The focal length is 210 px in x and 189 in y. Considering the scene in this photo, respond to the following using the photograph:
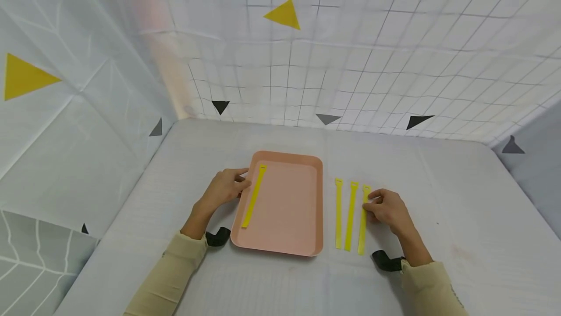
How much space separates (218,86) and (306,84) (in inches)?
9.05

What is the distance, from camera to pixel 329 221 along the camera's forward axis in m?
0.484

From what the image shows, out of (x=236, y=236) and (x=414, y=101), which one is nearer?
(x=236, y=236)

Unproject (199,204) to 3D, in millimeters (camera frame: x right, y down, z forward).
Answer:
(-142, 95, 393)

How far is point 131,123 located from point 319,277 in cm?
53.0

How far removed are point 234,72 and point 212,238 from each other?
416mm

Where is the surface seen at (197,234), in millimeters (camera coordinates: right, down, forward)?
(-138, 148, 371)

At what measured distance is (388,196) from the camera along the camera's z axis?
1.482 feet

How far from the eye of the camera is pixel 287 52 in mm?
465

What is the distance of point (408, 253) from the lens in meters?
0.365

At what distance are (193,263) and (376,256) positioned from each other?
0.354 meters

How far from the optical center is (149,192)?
0.500 m

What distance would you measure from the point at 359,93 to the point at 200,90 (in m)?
0.437

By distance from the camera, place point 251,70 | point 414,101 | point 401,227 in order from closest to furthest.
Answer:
point 401,227 → point 251,70 → point 414,101

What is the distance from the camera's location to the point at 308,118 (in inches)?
25.16

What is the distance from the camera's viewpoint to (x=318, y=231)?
447mm

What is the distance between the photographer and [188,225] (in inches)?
14.73

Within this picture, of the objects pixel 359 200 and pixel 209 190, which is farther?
pixel 359 200

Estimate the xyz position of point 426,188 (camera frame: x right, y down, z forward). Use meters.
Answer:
(0.395, 0.085, 0.541)

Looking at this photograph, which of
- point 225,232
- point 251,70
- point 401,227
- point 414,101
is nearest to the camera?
point 401,227

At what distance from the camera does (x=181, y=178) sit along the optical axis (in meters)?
0.523

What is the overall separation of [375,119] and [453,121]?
0.713ft

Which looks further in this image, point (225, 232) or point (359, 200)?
point (359, 200)
